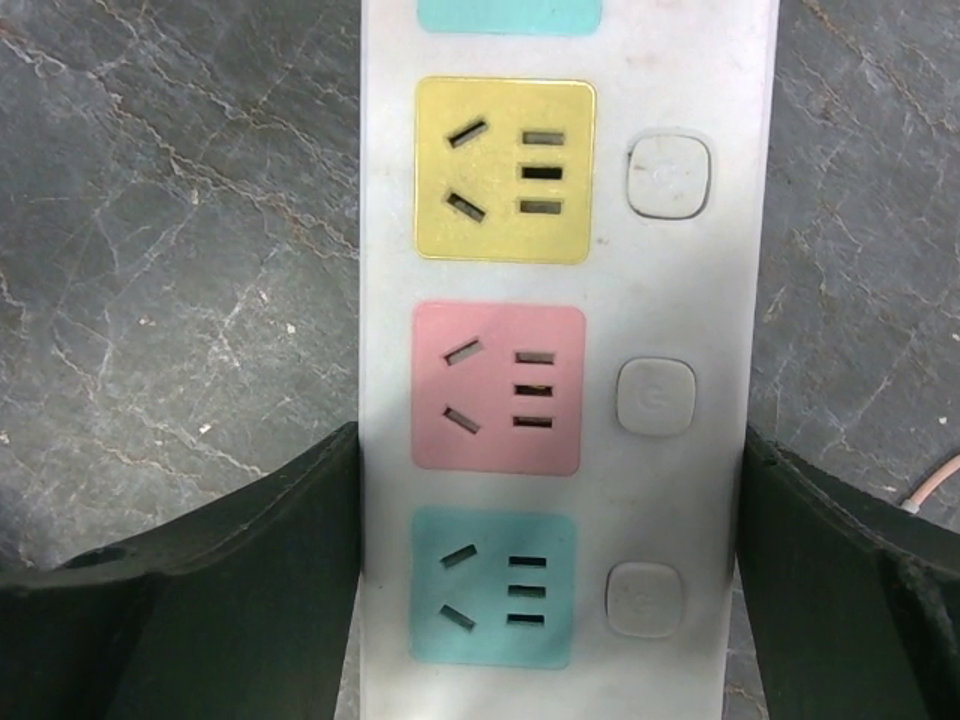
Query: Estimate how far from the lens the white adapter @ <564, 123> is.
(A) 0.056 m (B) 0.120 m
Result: B
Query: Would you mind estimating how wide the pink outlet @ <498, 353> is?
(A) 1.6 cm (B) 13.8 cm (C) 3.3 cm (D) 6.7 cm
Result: C
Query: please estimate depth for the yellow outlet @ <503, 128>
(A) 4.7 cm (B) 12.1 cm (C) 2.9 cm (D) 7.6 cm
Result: B
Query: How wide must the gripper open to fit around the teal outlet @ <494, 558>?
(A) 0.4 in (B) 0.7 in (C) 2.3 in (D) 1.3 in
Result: D
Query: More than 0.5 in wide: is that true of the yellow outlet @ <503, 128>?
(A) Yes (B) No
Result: A
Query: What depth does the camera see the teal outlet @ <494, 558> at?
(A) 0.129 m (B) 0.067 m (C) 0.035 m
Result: A
